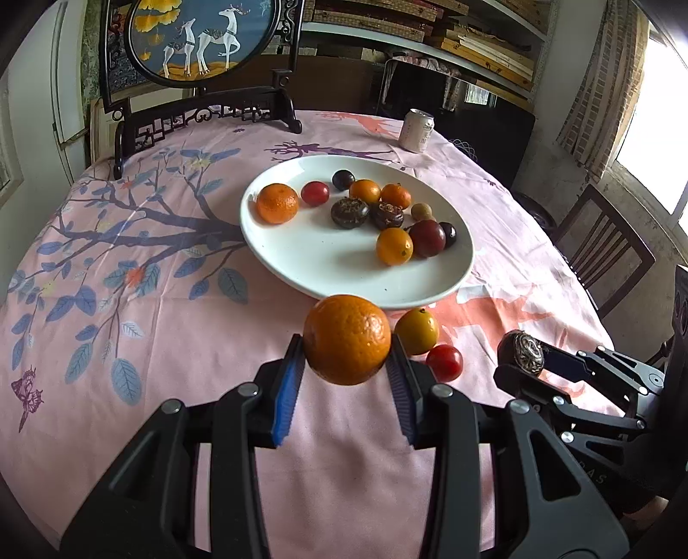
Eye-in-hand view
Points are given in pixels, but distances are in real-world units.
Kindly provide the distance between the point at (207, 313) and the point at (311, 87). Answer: About 1170 millimetres, straight-line.
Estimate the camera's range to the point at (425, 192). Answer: Maybe 340 millimetres.
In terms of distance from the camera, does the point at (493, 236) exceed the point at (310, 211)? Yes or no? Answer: Yes
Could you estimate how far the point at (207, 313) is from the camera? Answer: About 198 millimetres from the camera.
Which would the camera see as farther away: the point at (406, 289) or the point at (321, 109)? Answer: That would be the point at (321, 109).
